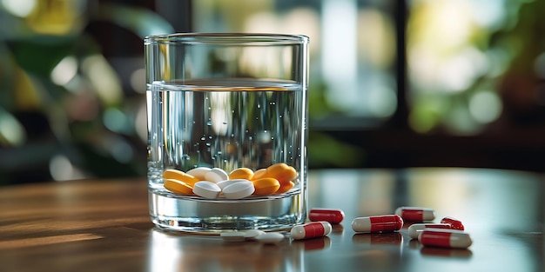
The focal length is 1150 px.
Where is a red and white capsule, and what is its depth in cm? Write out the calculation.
Position in the image: (445, 238)
Edge pixels: (418, 236), (472, 240)
Span in pixels = √((472 − 418)² + (240 − 236)²) = 54 px
Physical span ≈ 2.2 cm
Depth = focal length × physical span / span in pixels = 1150 × 2.2 / 54 = 46.9 cm
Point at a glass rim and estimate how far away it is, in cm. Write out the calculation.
Position in the image: (227, 39)
Edge pixels: (144, 39), (307, 39)
Span in pixels = 307 − 144 = 163 px
Physical span ≈ 7.2 cm
Depth = focal length × physical span / span in pixels = 1150 × 7.2 / 163 = 50.8 cm
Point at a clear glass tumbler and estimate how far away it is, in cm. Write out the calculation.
Position in the image: (227, 130)
Edge pixels: (225, 35), (227, 229)
Span in pixels = √((227 − 225)² + (229 − 35)²) = 194 px
Physical span ≈ 8.5 cm
Depth = focal length × physical span / span in pixels = 1150 × 8.5 / 194 = 50.4 cm
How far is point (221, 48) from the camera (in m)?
0.512
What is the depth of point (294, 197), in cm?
50.4
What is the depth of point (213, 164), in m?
0.500
